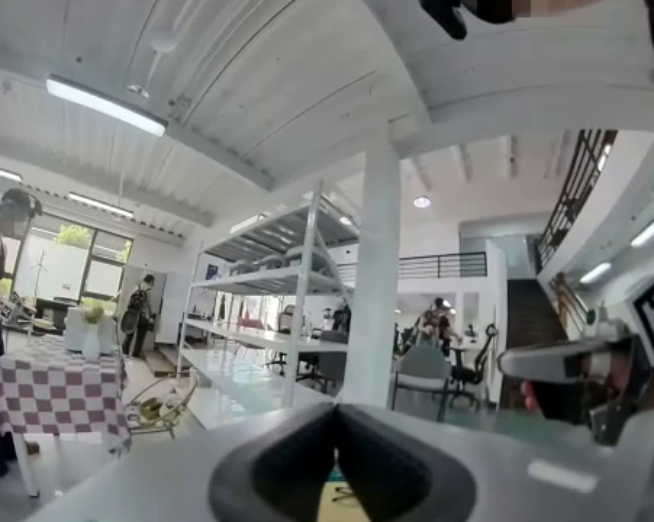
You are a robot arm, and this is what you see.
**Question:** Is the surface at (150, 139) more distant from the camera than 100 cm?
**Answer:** Yep.

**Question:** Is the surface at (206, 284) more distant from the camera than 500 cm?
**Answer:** Nope.

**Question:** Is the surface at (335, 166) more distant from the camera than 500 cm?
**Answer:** Nope.

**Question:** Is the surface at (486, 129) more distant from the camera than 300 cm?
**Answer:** Nope.

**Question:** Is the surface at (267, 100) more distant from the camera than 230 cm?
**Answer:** Nope.

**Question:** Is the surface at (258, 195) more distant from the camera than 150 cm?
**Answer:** Yep.

